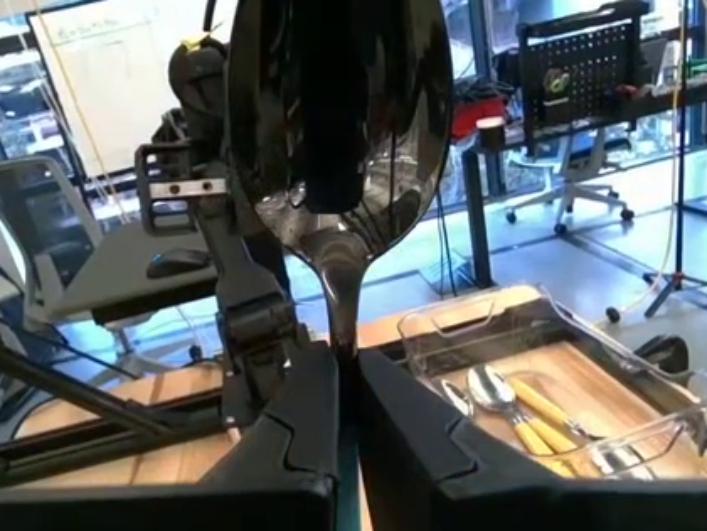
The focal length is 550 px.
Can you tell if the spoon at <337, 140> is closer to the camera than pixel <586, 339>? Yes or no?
yes
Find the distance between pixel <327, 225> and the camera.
roughly 10.6 cm
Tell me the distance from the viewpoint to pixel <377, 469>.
roughly 8.1 cm
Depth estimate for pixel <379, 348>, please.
roughly 71.9 cm
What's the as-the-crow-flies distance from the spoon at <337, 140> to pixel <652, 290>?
roughly 273.9 cm
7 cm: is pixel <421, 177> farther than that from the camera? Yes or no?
yes
